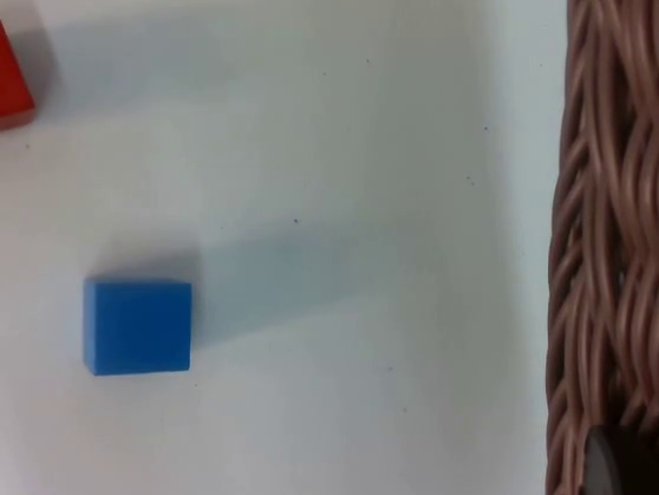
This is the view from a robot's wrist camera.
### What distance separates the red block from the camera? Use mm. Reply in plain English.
That's 208 mm.

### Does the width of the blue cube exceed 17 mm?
yes

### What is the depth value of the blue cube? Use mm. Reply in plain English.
225 mm.

